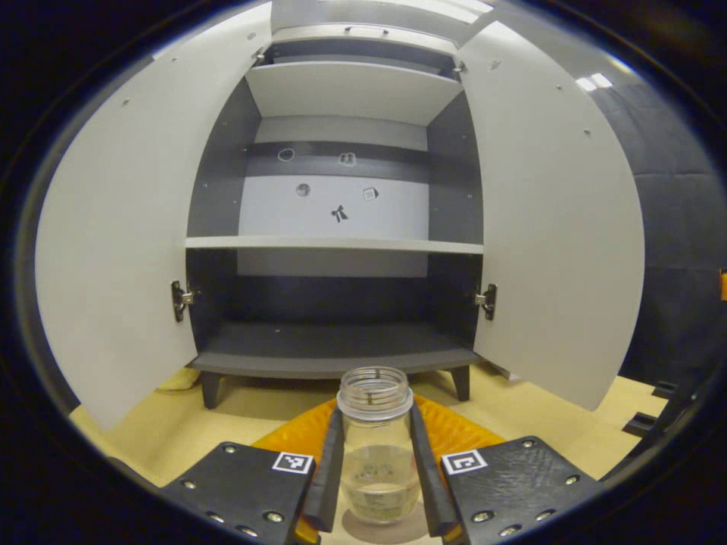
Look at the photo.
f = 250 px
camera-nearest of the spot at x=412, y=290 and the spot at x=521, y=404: The spot at x=521, y=404
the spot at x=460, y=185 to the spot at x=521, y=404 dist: 54.8 centimeters
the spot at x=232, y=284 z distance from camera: 51.2 centimeters
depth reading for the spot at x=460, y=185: 44.8 centimeters
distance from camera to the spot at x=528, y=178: 24.8 centimeters
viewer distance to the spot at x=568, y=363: 17.6 centimeters
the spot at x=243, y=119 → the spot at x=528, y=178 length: 61.0 centimeters
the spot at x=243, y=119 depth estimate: 42.0 centimeters
